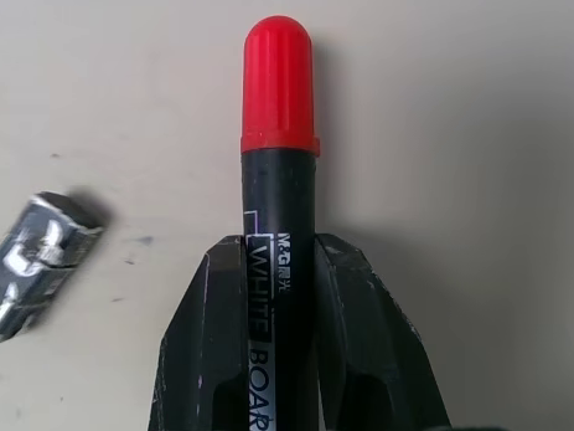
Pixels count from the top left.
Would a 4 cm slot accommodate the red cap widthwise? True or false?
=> True
